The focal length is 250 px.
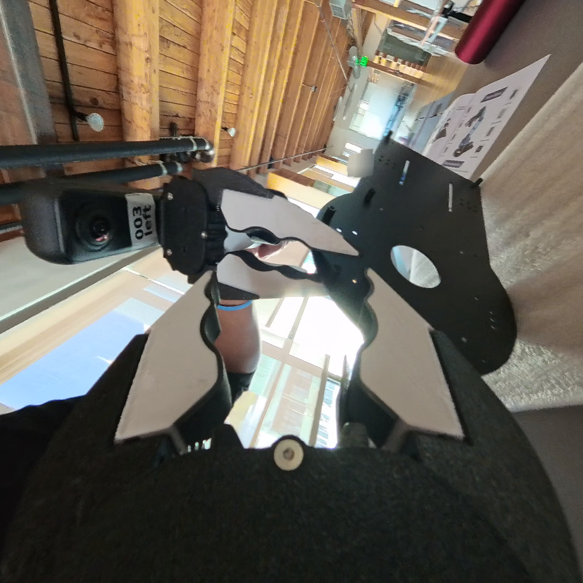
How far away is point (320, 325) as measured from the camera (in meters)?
2.773

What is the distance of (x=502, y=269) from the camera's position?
0.208 m

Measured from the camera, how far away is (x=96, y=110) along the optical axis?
2152 mm

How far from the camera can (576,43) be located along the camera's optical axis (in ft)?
0.796

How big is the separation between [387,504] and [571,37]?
444mm

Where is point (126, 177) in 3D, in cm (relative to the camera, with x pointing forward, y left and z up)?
(208.7, 136.7, 94.0)

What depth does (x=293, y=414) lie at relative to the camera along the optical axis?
1957 mm

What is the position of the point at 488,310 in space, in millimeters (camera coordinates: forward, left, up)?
(175, -137, -14)

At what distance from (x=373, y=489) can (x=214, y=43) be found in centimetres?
414.3

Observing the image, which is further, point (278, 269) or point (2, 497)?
point (2, 497)

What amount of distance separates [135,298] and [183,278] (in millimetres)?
493

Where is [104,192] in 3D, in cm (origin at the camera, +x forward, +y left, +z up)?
(14.9, 11.1, 5.9)

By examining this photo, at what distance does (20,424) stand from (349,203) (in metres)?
0.416

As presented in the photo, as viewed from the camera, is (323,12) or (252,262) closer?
(252,262)

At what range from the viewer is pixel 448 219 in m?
0.236

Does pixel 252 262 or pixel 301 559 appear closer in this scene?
pixel 301 559

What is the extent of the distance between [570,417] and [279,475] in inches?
6.43

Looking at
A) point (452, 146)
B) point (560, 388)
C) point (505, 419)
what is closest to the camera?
point (505, 419)

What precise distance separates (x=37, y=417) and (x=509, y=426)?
433mm

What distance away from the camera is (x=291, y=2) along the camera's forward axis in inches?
162.88

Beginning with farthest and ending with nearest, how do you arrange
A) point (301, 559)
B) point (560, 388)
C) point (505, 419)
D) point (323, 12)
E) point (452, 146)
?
point (323, 12)
point (452, 146)
point (560, 388)
point (505, 419)
point (301, 559)

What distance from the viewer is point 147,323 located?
1.928 meters

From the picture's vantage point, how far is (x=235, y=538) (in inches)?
1.60
